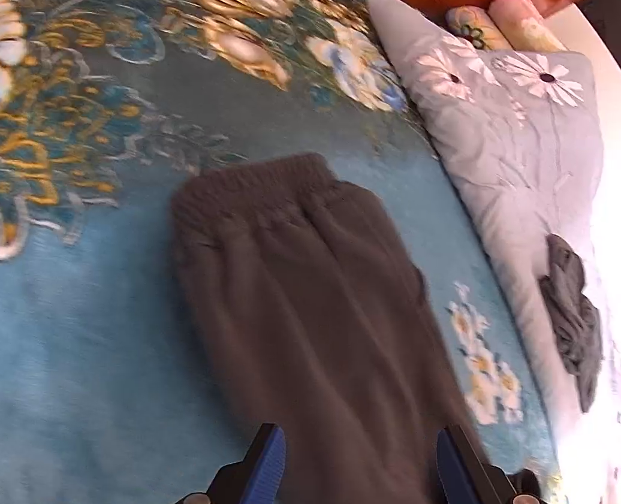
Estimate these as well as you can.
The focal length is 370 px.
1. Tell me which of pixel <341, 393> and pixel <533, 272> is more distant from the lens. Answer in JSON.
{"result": "pixel <533, 272>"}
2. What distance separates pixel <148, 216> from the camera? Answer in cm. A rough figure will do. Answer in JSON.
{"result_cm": 24}
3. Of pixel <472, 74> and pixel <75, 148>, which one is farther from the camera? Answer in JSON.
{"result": "pixel <472, 74>"}
